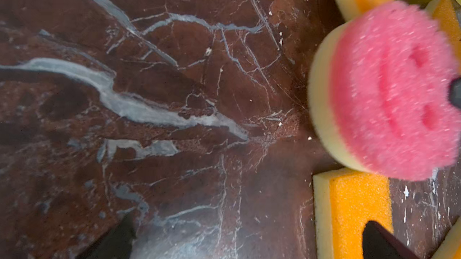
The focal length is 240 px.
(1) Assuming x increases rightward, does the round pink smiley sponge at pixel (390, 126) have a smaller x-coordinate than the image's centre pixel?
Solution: no
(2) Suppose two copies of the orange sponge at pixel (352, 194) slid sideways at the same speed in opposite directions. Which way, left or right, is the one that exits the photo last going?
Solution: left
